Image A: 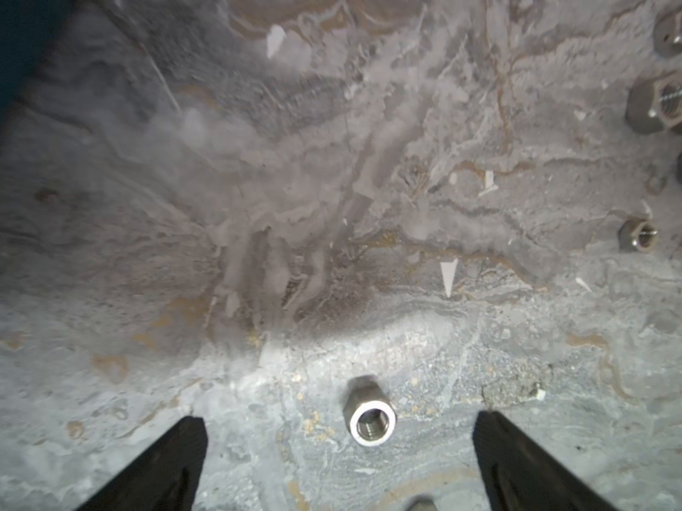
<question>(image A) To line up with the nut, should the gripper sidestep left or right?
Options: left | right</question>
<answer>right</answer>
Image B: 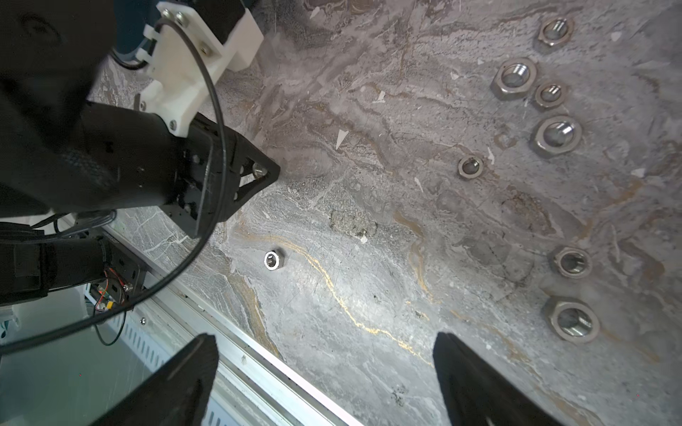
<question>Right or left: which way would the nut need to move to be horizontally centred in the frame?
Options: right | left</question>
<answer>left</answer>
